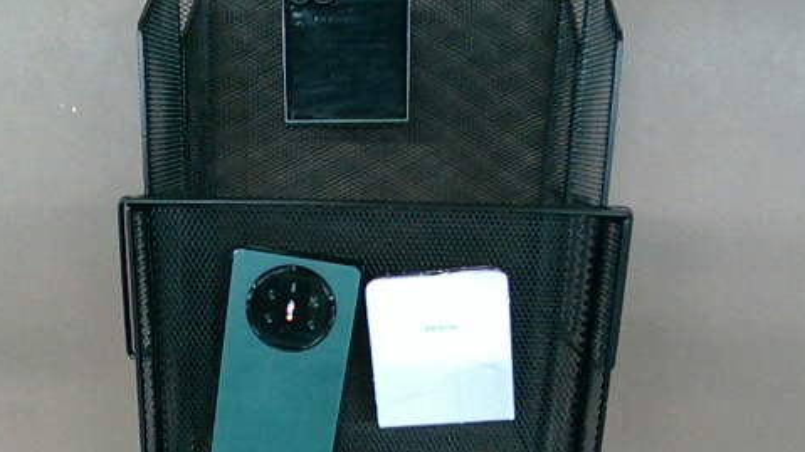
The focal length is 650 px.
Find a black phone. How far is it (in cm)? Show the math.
Position in the image: (345, 21)
Edge pixels: (283, 48), (409, 48)
Apparent size = 409 - 283 = 126 px
Real size ≈ 7.3 cm
Distance = focal length * real size / apparent size = 650 * 7.3 / 126 = 37.7 cm
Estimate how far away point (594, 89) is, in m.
0.358
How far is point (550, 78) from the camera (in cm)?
44.5
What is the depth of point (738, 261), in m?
0.469
